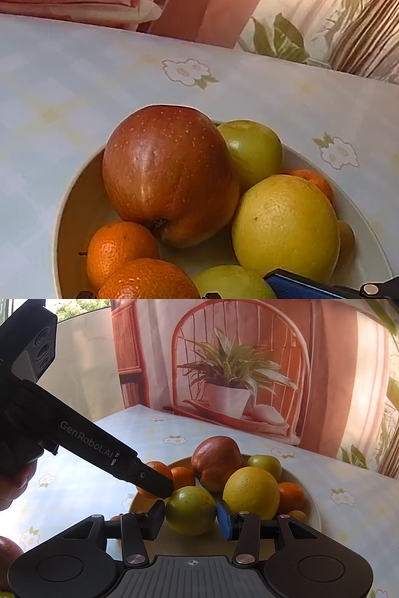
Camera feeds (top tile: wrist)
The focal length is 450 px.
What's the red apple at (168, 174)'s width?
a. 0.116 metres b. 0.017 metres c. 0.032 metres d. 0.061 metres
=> d. 0.061 metres
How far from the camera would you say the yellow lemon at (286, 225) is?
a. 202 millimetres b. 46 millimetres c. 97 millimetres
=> a. 202 millimetres
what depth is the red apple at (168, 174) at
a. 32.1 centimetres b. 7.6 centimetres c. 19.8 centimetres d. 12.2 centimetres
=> c. 19.8 centimetres
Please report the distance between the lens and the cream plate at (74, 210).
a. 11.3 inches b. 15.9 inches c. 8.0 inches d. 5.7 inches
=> c. 8.0 inches
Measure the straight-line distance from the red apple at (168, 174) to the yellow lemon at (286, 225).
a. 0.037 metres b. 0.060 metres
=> b. 0.060 metres
